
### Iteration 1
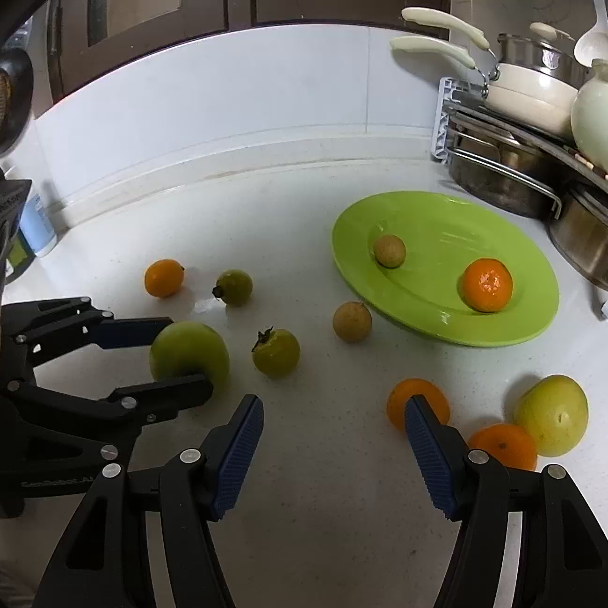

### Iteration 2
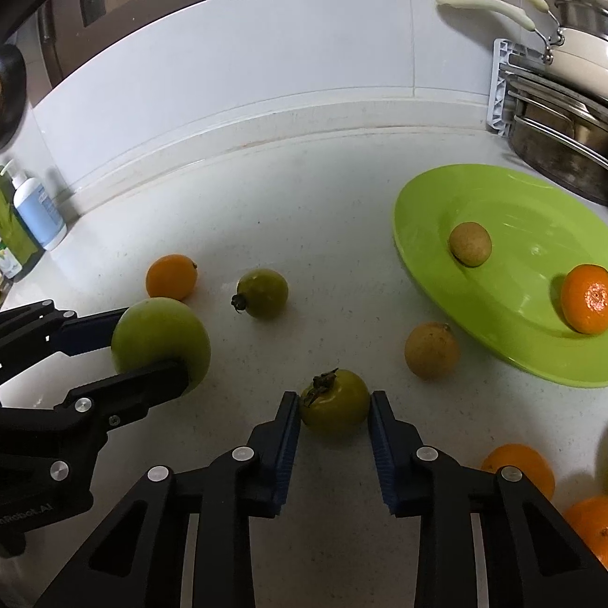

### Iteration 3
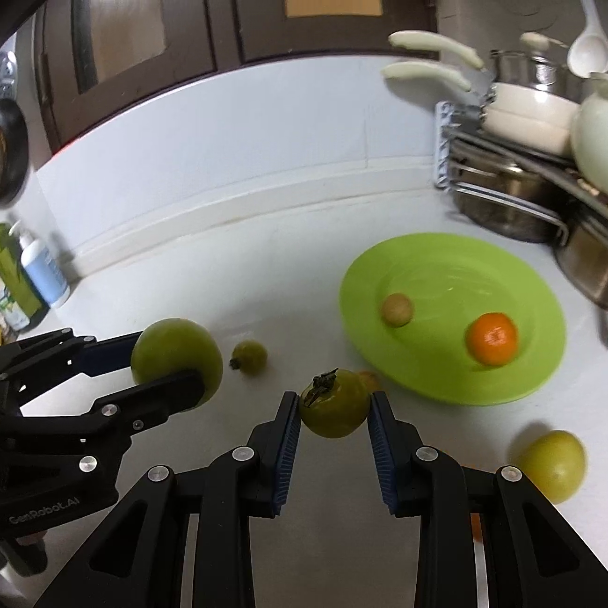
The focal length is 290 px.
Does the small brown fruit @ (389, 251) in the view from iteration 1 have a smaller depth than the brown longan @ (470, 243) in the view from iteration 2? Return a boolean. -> False
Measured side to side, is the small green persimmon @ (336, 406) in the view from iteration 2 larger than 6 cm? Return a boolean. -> False
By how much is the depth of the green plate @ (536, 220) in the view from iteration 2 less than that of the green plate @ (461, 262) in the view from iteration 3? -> 10.5 cm.
